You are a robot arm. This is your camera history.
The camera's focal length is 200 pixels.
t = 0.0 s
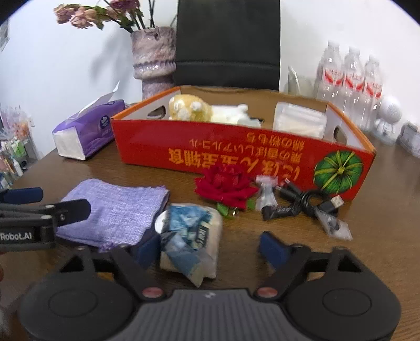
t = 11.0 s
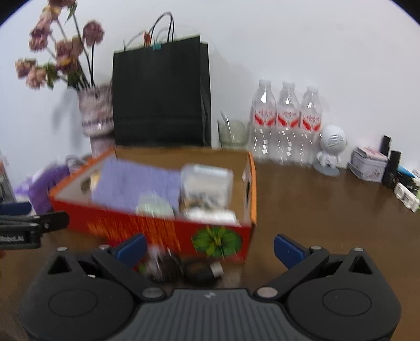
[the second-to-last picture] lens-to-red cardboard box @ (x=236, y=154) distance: 20.3cm
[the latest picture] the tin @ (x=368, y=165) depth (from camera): 41.5cm
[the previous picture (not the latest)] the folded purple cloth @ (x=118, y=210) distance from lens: 17.3cm
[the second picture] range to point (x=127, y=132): 46.7cm
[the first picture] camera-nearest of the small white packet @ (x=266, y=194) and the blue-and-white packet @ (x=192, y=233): the blue-and-white packet
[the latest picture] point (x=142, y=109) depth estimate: 43.3cm
